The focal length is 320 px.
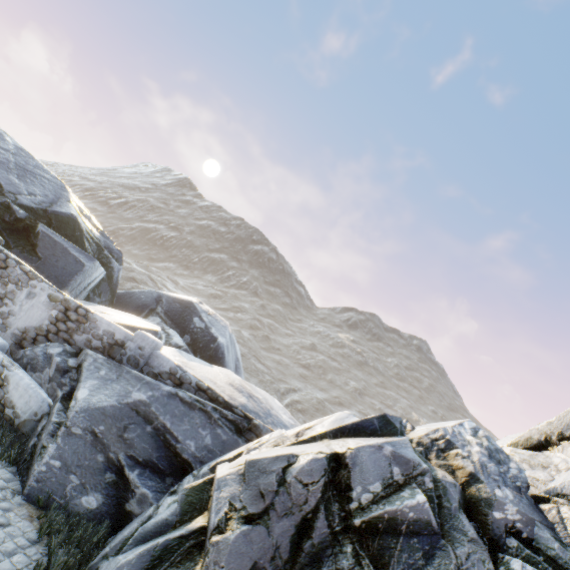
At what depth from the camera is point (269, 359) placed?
49198mm

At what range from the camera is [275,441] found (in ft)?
20.0

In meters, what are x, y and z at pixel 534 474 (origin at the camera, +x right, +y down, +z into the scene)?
(3.68, 2.80, 4.90)

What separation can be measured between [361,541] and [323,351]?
6638 cm

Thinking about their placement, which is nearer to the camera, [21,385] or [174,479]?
[174,479]

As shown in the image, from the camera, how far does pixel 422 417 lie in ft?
212

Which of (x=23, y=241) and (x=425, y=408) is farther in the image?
(x=425, y=408)

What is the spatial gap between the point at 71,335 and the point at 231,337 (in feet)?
44.1

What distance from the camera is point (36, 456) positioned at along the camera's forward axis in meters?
6.28

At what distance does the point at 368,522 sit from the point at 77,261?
13.0 meters

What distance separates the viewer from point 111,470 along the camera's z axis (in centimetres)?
648

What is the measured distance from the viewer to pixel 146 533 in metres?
5.05

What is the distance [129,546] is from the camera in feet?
16.1

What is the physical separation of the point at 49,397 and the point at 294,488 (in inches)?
261

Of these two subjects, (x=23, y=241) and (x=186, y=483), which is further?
(x=23, y=241)

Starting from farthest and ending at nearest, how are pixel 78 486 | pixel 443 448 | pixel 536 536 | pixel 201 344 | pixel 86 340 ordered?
1. pixel 201 344
2. pixel 86 340
3. pixel 78 486
4. pixel 443 448
5. pixel 536 536

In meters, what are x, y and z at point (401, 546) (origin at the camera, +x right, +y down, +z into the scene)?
(1.38, 3.13, 3.96)

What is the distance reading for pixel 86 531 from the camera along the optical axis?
5.72 meters

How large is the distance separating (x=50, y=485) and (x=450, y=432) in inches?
287

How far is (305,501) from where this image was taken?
14.0 ft

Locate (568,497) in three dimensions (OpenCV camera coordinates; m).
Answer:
(3.67, 2.75, 4.32)

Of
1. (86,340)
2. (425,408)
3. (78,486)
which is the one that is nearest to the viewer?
(78,486)

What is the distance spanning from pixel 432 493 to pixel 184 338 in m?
15.6
